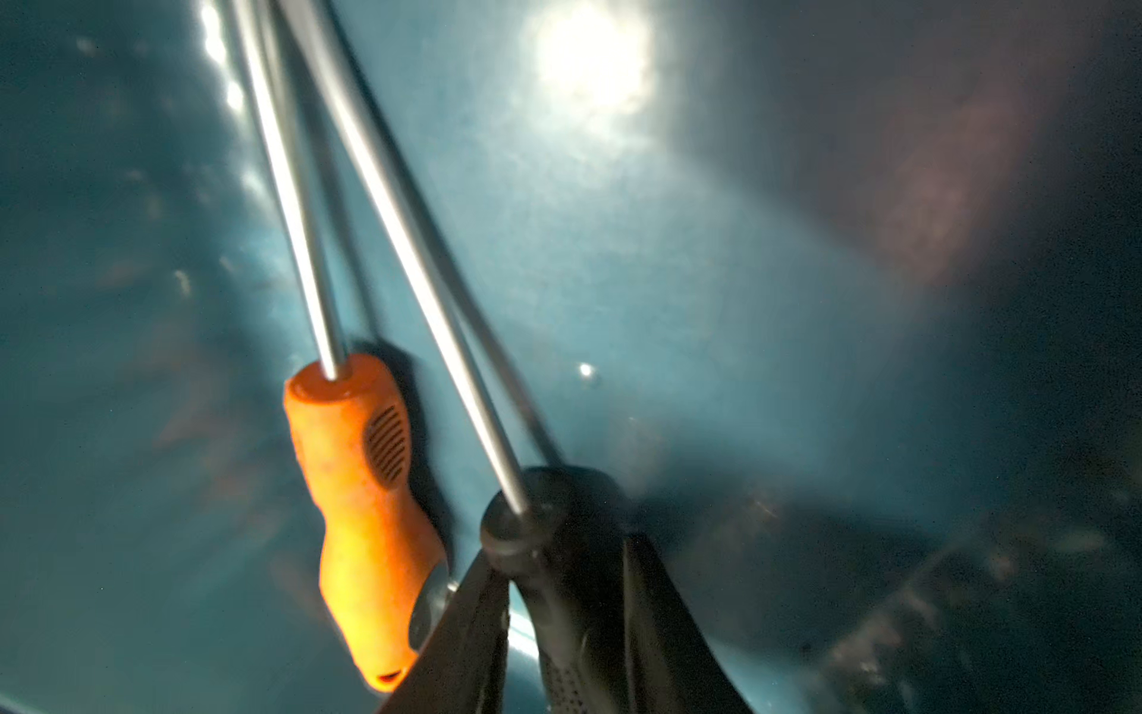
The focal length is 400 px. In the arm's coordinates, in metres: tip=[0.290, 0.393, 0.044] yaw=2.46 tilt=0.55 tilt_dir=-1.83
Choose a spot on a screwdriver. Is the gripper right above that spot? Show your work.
Screwdriver: at (382, 548)
Spot straight below the gripper: (565, 574)
Offset right in the image ≈ -0.044 m
Offset up in the image ≈ 0.004 m
Image right, in the arm's axes = (cos(yaw), sin(yaw)) = (cos(2.46), sin(2.46)) = (-0.777, 0.630)
Image up, in the arm's axes = (-sin(yaw), cos(yaw)) = (-0.630, -0.777)
Move = offset right × image right + offset up × image up = -0.044 × (-0.777, 0.630) + 0.004 × (-0.630, -0.777) = (0.032, -0.031) m
Target = tip + move = (0.290, 0.393) + (0.032, -0.031) = (0.322, 0.362) m
Distance to move = √(0.032² + (-0.031)²) = 0.045 m
Lined up (within 0.02 m)? 0.045 ≥ 0.02, so no
